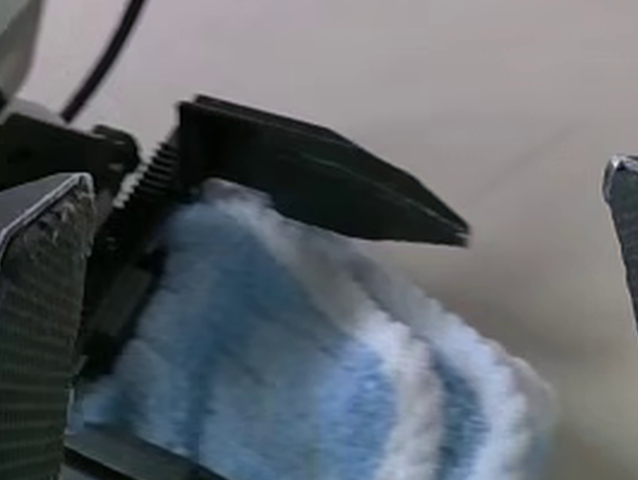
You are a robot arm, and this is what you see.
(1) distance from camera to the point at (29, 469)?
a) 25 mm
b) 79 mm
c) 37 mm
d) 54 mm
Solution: b
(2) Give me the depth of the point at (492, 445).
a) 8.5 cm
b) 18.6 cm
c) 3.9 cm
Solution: b
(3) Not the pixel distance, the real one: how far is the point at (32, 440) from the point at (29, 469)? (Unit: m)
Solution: 0.002 m
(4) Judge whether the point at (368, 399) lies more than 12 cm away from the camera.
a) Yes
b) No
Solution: a
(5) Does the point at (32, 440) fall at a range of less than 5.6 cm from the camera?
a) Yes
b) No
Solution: b
